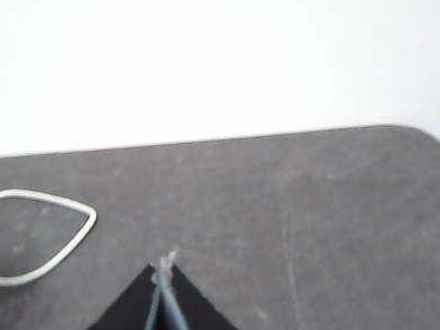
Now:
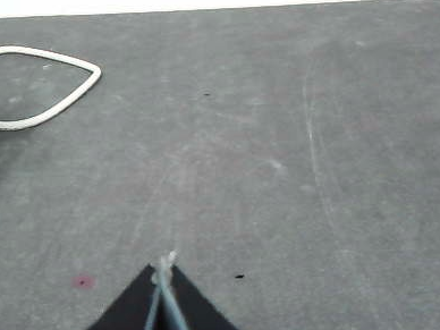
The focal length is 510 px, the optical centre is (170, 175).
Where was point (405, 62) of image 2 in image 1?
[372, 197]
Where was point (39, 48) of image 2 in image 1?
[37, 190]
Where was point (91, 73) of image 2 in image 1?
[87, 216]
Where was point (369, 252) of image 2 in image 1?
out of view
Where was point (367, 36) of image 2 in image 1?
[337, 168]
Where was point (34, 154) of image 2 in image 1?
[38, 312]
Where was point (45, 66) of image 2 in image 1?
[45, 210]
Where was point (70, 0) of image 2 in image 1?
[66, 139]
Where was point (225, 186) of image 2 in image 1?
out of view
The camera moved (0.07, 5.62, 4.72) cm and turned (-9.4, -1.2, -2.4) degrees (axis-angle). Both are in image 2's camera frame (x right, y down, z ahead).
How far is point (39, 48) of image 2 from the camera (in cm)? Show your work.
In image 1: (37, 190)
Lens distortion: small
With the camera's turn undone = (37, 190) rotated by (9.4, 1.2, 2.4) degrees = (48, 101)
Disparity in y = 101 - 48 = 53 px
Pixels from centre = 101 - 175 = -74 px
Depth = (focal length * move down - pixels from centre * move ahead) / disparity = (510 * 5.62 - (-74) * 4.72) / 53 = (2866.2 - (-349.28)) / 53 = 3215.48 / 53 = 60.7 cm
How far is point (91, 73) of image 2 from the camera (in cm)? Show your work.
In image 1: (87, 216)
Lens distortion: small
With the camera's turn undone = (87, 216) rotated by (9.4, 1.2, 2.4) degrees = (98, 129)
Disparity in y = 129 - 73 = 56 px
Pixels from centre = 129 - 175 = -46 px
Depth = (focal length * move down - pixels from centre * move ahead) / disparity = (510 * 5.62 - (-46) * 4.72) / 56 = (2866.2 - (-217.12)) / 56 = 3083.32 / 56 = 55.1 cm
